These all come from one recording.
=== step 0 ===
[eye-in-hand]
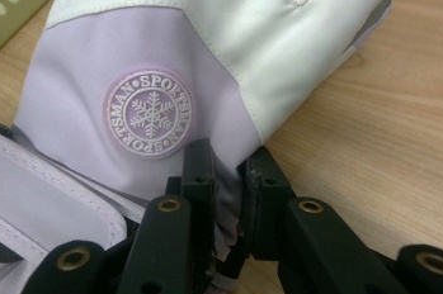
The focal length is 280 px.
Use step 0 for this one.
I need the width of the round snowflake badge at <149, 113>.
roughly 0.026 m
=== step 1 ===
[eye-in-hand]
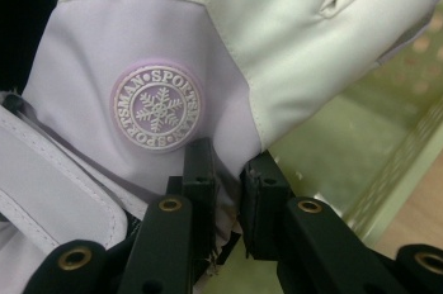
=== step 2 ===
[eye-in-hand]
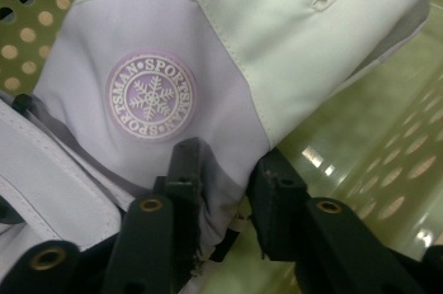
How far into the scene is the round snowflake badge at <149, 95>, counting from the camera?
roughly 0.086 m
